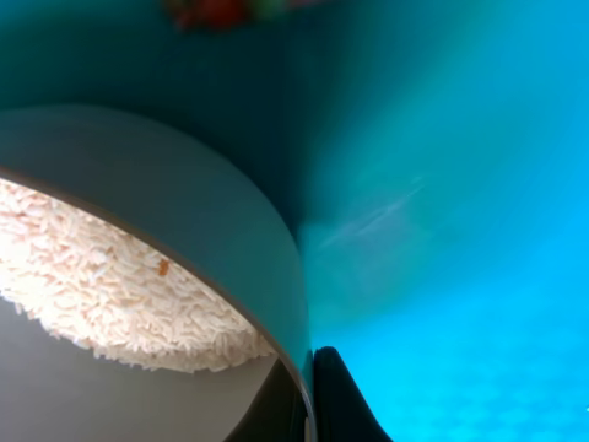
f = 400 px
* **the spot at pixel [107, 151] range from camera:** 7.1 cm
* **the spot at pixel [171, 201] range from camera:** 6.9 cm
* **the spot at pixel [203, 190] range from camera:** 7.6 cm
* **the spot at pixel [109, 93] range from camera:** 9.5 cm
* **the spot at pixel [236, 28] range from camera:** 8.4 cm
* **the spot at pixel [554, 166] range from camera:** 9.2 cm
